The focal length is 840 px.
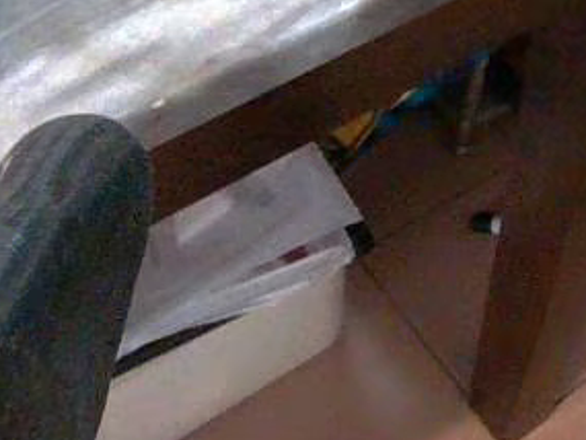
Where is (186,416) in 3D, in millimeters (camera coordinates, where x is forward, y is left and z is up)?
(893, 107, -197)

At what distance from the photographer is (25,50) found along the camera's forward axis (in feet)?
0.729

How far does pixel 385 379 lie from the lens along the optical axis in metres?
0.917

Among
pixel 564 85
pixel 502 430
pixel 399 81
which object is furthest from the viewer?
pixel 502 430

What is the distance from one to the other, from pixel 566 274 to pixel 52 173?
56.3 cm

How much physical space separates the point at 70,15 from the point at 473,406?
29.05 inches

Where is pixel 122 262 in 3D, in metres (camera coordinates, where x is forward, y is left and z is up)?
(0.094, 0.018, -0.004)

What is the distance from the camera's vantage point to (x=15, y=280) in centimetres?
6.9

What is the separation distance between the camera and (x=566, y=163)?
489mm

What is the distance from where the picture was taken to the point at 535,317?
25.88 inches

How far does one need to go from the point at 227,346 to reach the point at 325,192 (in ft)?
0.633

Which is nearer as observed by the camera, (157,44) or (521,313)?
(157,44)

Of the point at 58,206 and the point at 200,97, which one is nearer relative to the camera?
the point at 58,206

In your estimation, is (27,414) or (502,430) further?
(502,430)

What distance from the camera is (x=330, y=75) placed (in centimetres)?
25.7

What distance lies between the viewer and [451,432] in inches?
34.67

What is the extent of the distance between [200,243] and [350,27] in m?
0.491

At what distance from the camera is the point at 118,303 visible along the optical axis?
3.67 inches

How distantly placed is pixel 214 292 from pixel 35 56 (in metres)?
0.503

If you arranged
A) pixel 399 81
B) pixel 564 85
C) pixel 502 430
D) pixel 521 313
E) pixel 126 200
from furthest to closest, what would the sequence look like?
1. pixel 502 430
2. pixel 521 313
3. pixel 564 85
4. pixel 399 81
5. pixel 126 200

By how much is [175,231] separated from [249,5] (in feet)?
1.675

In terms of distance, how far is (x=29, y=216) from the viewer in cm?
7.6

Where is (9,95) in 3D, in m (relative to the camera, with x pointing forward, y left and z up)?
(0.213, 0.071, 0.032)
